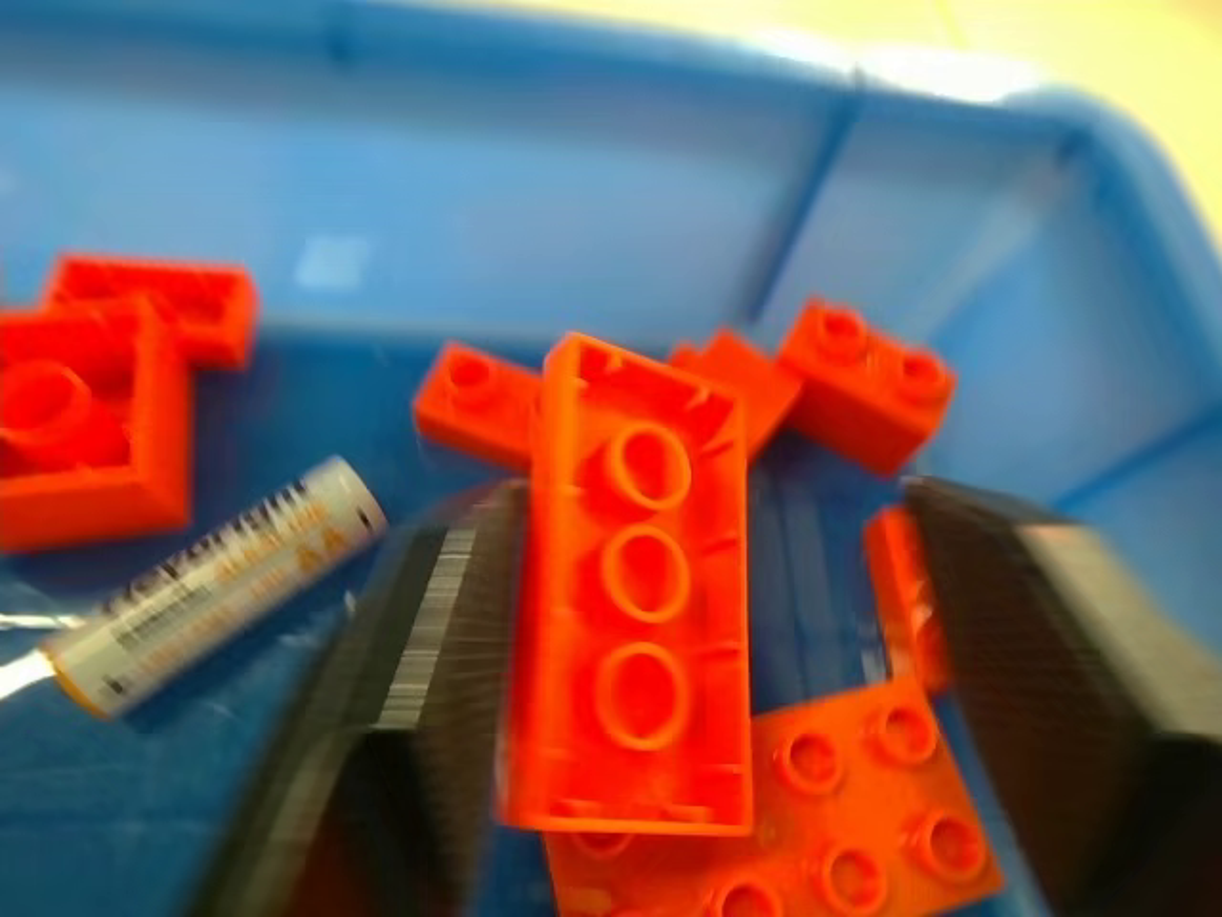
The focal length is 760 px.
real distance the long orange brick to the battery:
7 cm
